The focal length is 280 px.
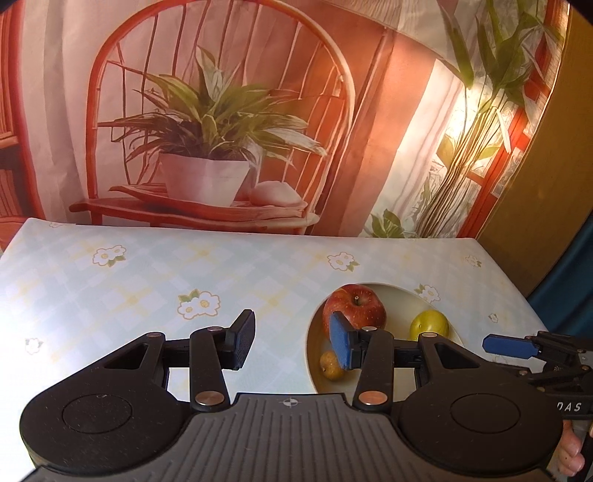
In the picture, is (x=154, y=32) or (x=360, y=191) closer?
(x=154, y=32)

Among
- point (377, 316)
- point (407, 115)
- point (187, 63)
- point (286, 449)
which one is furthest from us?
point (407, 115)

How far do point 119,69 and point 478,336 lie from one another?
24.82 inches

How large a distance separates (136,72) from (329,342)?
41.4 centimetres

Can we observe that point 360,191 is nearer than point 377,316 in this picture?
No

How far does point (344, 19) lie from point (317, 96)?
13.0cm

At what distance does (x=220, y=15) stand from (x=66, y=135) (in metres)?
0.298

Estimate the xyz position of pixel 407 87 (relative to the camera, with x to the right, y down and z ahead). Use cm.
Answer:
(18.9, -26.0, 36.7)

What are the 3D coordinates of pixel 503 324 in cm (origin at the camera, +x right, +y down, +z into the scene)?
(34.9, 12.8, 34.2)

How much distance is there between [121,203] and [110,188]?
34 millimetres

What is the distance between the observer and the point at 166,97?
0.317 m

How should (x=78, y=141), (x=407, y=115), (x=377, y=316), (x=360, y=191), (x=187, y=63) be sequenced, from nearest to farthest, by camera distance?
(x=377, y=316)
(x=187, y=63)
(x=78, y=141)
(x=407, y=115)
(x=360, y=191)

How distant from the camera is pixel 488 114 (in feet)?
1.355

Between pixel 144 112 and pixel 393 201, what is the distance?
0.486m

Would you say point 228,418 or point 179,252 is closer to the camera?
point 228,418

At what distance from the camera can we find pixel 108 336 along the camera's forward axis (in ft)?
0.699

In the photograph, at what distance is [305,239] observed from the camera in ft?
1.350

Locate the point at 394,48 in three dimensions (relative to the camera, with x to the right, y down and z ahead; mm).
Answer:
(156, -300, 317)

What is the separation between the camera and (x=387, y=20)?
0.931 feet

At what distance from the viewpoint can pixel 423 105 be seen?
15.59 inches

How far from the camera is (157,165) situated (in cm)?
38.5

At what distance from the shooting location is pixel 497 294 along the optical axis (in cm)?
40.0

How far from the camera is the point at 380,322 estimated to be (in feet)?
0.778
